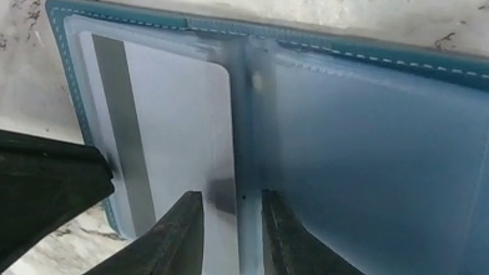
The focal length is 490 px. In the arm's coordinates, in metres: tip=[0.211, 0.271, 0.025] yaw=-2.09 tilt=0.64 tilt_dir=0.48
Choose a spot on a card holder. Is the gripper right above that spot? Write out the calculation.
Card holder: pixel (424, 161)
Going straight down, the gripper lands at: (235, 197)
Gap right in the image ≈ 0.052 m
Gap up in the image ≈ 0.031 m
Image right, in the arm's axes = (cos(yaw), sin(yaw)) = (cos(-2.09), sin(-2.09)) = (-0.496, -0.868)
Image up, in the arm's axes = (-sin(yaw), cos(yaw)) = (0.868, -0.496)
Move = gap right × image right + gap up × image up = 0.052 × (-0.496, -0.868) + 0.031 × (0.868, -0.496) = (0.001, -0.061) m
New position = tip + move = (0.211, 0.271) + (0.001, -0.061) = (0.212, 0.210) m
Distance to move = √(0.001² + (-0.061)²) = 0.061 m
Lined up (within 0.02 m)? 0.061 ≥ 0.02, so no
